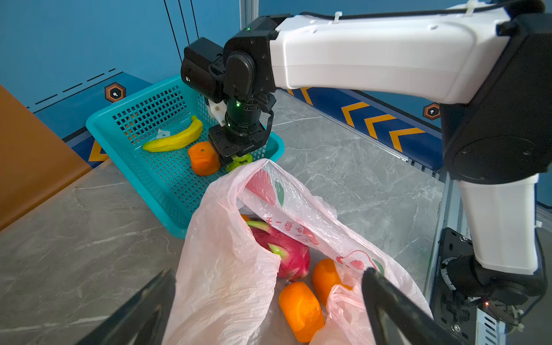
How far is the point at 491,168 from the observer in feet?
0.557

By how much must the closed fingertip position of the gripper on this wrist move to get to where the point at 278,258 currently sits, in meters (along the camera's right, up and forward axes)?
(0.012, -0.057, 0.155)

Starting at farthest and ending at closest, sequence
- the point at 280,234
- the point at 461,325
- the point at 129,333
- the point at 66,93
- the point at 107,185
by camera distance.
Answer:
1. the point at 107,185
2. the point at 66,93
3. the point at 461,325
4. the point at 280,234
5. the point at 129,333

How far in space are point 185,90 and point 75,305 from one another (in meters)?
0.466

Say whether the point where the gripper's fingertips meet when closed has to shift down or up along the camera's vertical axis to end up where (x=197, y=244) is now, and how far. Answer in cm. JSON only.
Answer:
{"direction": "down", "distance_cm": 3.6}

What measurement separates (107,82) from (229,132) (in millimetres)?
317

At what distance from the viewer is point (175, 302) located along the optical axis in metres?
0.234

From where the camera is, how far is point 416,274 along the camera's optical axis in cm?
39.2

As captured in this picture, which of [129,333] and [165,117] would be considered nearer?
[129,333]

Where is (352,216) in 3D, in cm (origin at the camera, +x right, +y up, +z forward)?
(19.3, -10.3, 44.7)

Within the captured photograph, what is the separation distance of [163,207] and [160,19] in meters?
0.410

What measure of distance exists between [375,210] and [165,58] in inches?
25.06

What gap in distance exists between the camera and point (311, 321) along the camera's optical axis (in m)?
0.282

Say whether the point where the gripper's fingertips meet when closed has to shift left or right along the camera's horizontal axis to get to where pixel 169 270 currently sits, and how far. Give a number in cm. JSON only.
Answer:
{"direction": "left", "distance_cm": 4.6}

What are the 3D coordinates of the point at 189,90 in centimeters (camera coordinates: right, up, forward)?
(-21.7, 20.0, 52.4)

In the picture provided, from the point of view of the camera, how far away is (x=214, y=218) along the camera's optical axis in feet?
0.721

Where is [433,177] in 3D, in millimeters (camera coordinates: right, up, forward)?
(450, -21, 530)

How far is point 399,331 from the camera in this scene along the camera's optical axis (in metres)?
0.074

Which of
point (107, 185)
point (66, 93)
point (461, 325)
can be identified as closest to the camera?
point (461, 325)

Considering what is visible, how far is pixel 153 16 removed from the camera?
43.4 centimetres

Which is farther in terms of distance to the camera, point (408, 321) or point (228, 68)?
point (228, 68)

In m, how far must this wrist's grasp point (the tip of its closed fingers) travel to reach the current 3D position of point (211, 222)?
0.144

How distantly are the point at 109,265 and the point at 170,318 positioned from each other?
0.700ft

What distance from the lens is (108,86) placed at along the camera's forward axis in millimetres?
428

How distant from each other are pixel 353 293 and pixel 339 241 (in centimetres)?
7.2

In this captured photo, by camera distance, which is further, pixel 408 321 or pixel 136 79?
pixel 136 79

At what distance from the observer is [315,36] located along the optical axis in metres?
0.180
